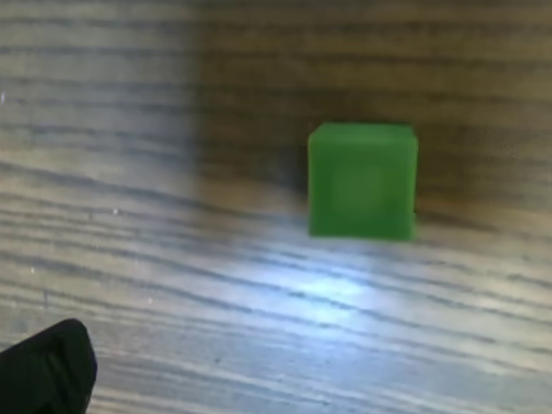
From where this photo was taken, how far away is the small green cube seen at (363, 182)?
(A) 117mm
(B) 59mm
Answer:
A
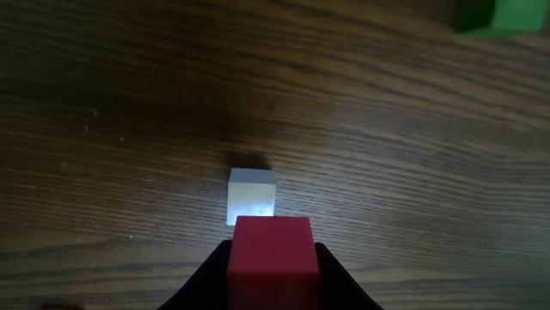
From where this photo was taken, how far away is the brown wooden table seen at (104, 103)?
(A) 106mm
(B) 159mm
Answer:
B
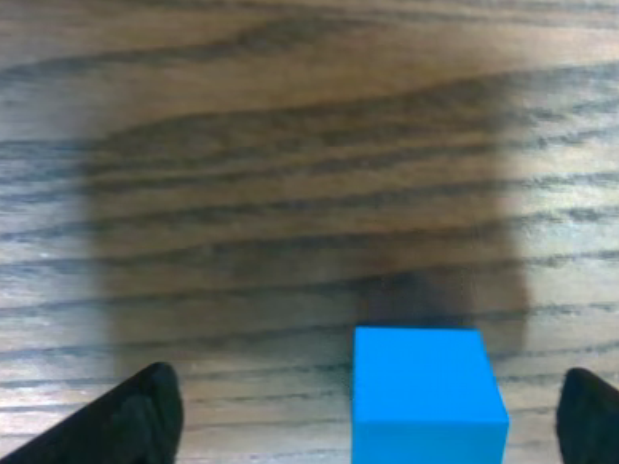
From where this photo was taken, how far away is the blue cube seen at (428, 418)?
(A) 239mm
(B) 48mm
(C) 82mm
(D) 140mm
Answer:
C
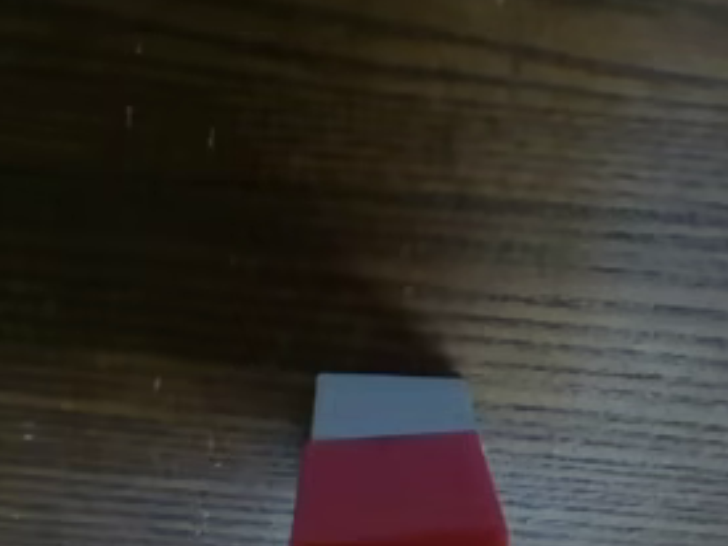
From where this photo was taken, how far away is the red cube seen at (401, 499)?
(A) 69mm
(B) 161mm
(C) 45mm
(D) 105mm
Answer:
D
